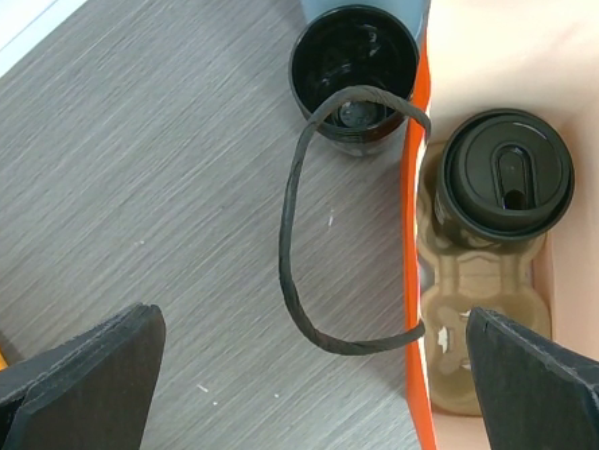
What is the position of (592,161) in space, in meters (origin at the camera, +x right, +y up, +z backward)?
(0.183, 0.040, -0.321)

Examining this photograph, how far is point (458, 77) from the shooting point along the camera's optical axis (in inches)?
11.36

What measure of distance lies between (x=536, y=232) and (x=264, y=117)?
0.882 feet

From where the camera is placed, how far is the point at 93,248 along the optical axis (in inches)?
19.92

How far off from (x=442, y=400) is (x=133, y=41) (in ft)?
1.426

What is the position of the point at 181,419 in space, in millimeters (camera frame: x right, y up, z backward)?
(-106, -175, -471)

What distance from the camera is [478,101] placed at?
33.3 centimetres

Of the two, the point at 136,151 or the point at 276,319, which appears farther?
the point at 136,151

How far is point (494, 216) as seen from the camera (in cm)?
32.2

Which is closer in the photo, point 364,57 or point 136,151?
point 364,57

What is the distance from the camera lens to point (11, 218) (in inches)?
20.63

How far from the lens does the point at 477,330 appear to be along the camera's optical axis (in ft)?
0.451

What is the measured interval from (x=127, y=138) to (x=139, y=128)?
0.015 metres

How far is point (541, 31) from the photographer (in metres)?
0.236

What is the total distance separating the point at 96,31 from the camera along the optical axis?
537 mm

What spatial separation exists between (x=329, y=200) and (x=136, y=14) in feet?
0.876

